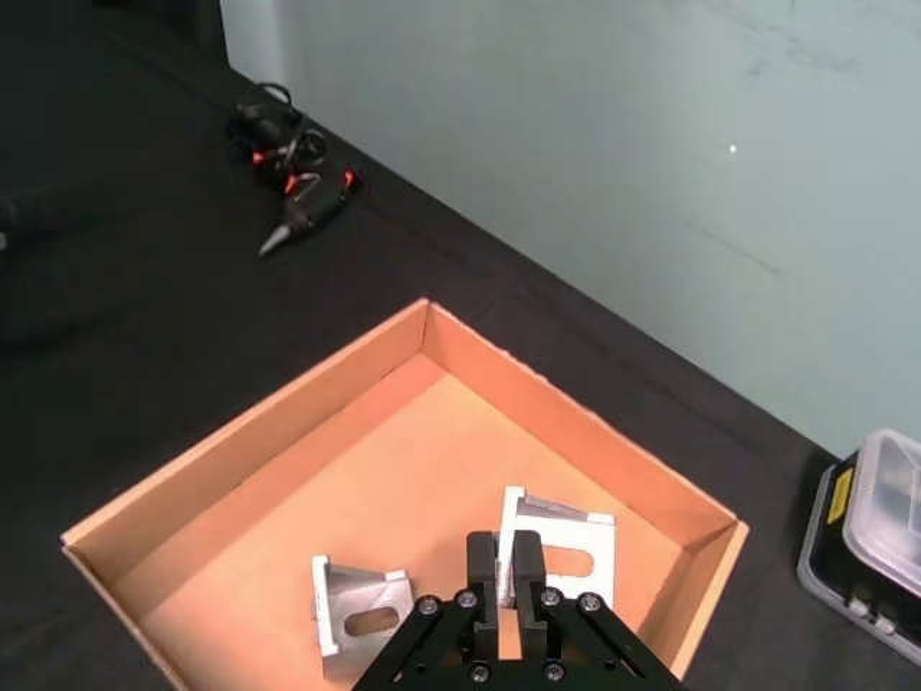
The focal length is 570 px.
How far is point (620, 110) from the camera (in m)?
0.604
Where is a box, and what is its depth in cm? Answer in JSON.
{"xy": [384, 454], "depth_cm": 29.1}
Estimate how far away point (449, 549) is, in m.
0.263
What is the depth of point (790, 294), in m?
0.578
